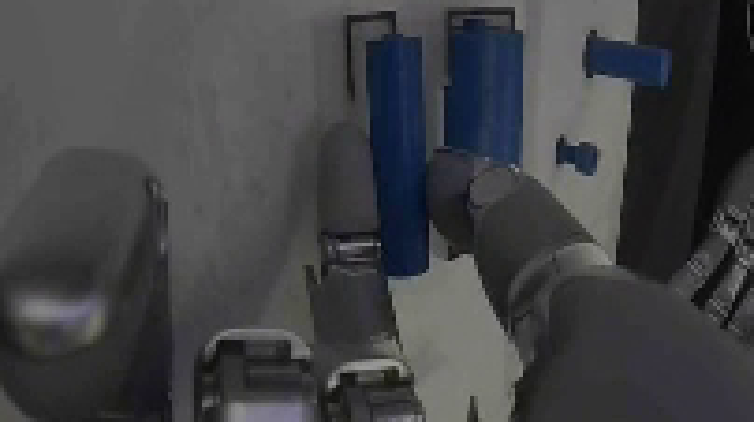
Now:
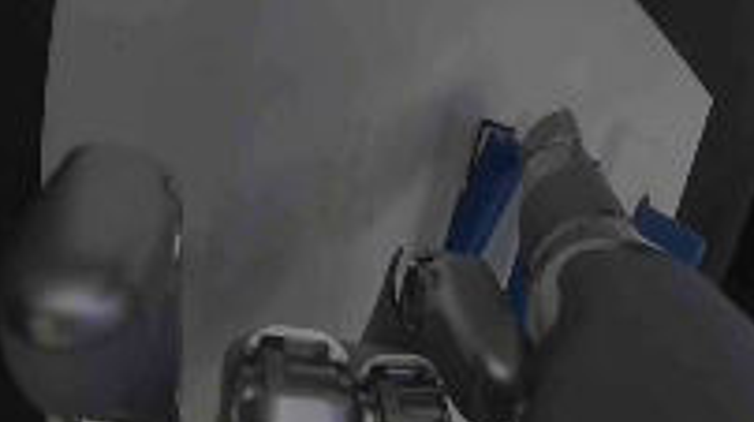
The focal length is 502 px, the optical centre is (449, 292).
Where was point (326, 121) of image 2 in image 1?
[166, 107]
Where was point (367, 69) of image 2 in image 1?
[195, 28]
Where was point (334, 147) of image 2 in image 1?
[186, 131]
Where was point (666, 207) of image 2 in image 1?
[621, 34]
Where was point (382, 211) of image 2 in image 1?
[270, 171]
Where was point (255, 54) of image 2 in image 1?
[58, 80]
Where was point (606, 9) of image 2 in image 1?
out of view
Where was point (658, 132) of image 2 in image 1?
out of view
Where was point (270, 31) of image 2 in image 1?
[67, 47]
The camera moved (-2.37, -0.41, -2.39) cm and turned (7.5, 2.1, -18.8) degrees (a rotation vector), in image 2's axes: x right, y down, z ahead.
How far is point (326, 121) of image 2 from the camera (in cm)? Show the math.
Match in image 1: (166, 107)
Lens distortion: too large to triangulate
Depth by eye: about 12.8 cm
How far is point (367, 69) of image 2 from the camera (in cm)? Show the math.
Match in image 1: (195, 28)
Lens distortion: too large to triangulate
Depth by eye: about 13.1 cm
